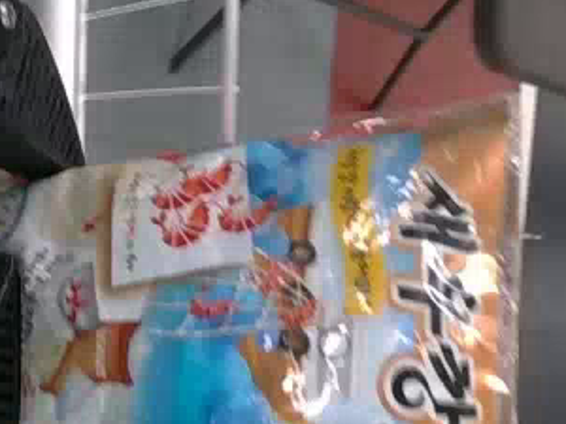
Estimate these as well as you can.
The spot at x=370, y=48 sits 1.82 metres from the camera.
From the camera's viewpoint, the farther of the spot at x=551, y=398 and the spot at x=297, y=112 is the spot at x=551, y=398.
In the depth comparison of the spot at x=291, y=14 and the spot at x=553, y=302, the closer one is the spot at x=291, y=14.
